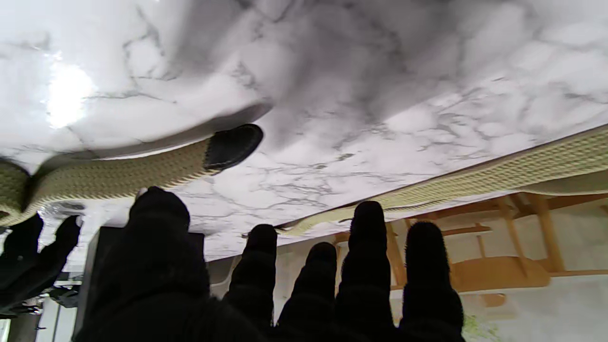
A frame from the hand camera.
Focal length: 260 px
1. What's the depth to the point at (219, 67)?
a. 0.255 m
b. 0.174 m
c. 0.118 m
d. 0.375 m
c.
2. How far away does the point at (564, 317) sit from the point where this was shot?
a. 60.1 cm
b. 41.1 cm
b.
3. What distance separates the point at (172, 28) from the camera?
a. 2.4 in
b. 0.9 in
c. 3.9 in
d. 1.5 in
c.
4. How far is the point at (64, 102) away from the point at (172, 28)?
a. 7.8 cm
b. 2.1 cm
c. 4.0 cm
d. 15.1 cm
a.
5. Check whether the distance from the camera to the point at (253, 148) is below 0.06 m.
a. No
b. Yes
a.
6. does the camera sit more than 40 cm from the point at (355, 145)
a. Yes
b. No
b.
